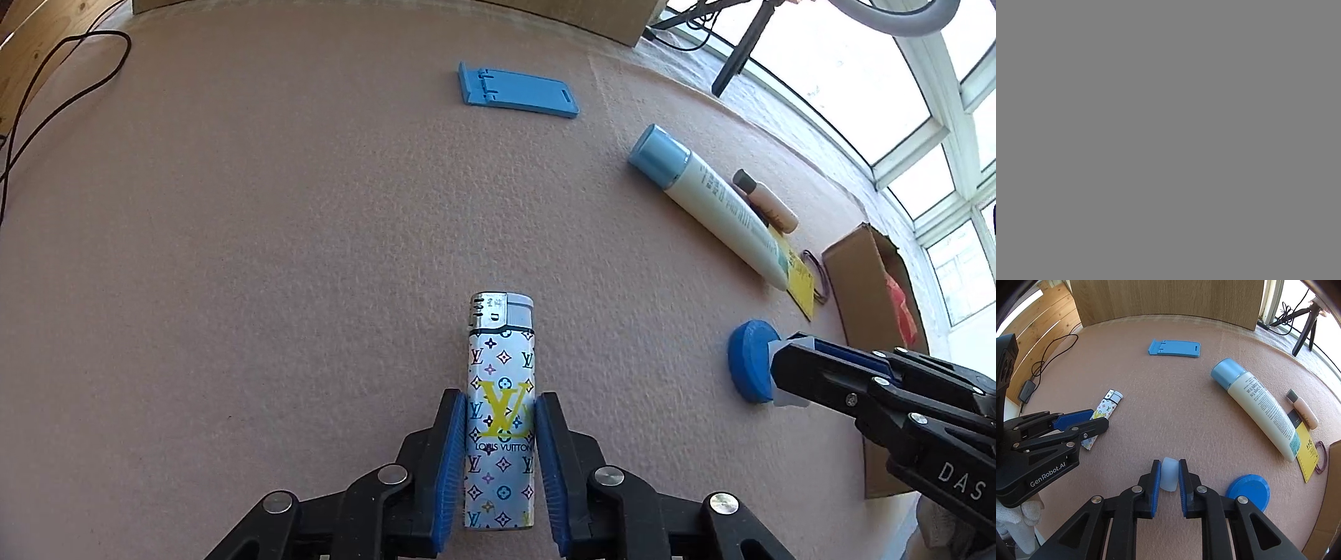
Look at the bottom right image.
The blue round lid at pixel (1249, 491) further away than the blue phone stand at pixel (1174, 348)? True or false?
False.
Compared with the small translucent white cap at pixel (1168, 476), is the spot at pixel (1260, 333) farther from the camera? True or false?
True.
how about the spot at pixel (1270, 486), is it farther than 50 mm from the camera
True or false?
True.
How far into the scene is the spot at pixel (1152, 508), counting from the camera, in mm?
Around 67 mm.
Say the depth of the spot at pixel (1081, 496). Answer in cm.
Around 12.6 cm.
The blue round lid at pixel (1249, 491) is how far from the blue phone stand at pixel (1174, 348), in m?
Around 0.209 m.
